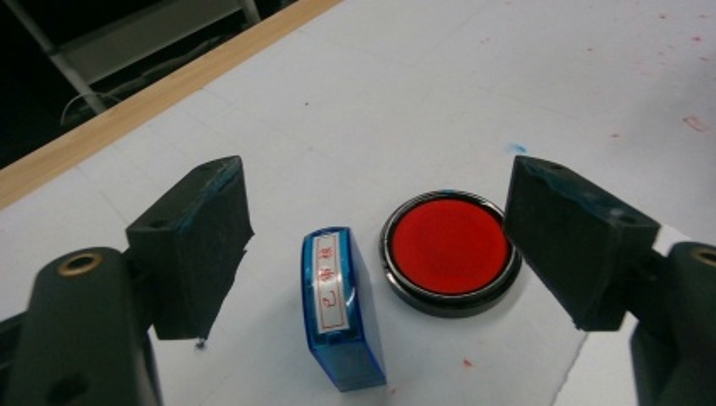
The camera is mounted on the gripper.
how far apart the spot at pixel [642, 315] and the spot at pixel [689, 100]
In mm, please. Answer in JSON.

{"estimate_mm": 245}

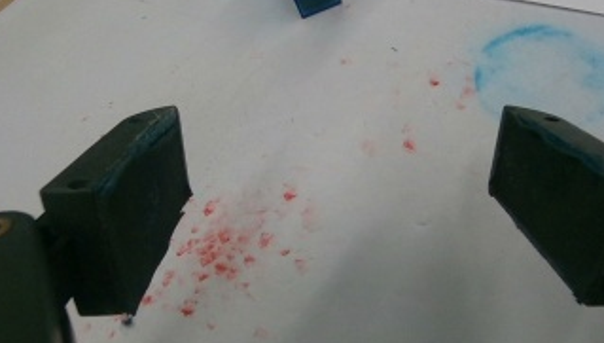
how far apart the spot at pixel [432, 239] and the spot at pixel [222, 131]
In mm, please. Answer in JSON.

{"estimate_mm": 99}

